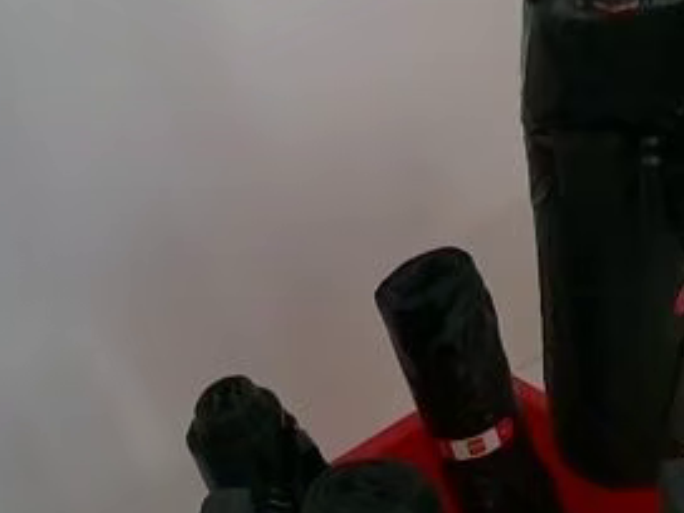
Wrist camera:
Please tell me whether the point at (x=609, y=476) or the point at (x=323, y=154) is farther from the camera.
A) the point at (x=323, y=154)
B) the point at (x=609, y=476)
A)
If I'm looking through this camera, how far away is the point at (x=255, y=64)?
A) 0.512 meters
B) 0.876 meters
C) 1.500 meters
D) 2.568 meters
A)
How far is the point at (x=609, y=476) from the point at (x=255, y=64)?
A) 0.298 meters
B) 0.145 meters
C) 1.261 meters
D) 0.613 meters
A)
